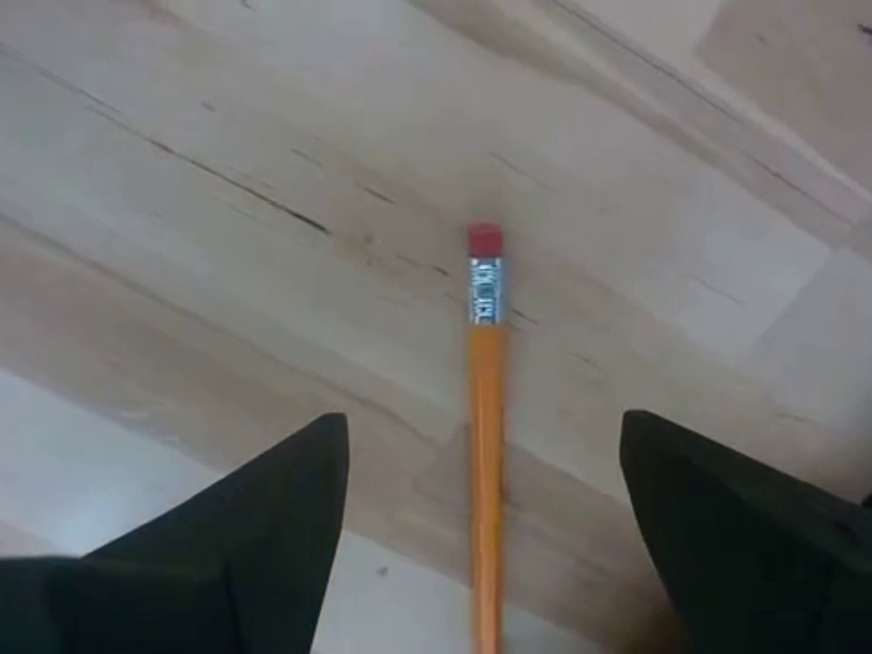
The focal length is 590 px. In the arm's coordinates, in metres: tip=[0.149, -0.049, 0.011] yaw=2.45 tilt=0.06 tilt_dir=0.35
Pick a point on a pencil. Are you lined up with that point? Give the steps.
Pencil: at (485, 453)
Spot straight below the gripper: (478, 369)
Offset right in the picture ≈ 0.002 m
Offset up in the picture ≈ -0.023 m
Picture right, in the arm's axes = (cos(yaw), sin(yaw)) = (cos(2.45), sin(2.45)) = (-0.770, 0.638)
Picture up, in the arm's axes = (-sin(yaw), cos(yaw)) = (-0.638, -0.770)
Move = offset right · picture right + offset up · picture up = 0.002 · (-0.770, 0.638) + (-0.023) · (-0.638, -0.770) = (0.013, 0.019) m
Target = tip + move = (0.149, -0.049) + (0.013, 0.019) = (0.162, -0.030) m
Length of the move = √(0.013² + 0.019²) = 0.023 m
Lined up (within 0.02 m)? 0.023 ≥ 0.02, so no
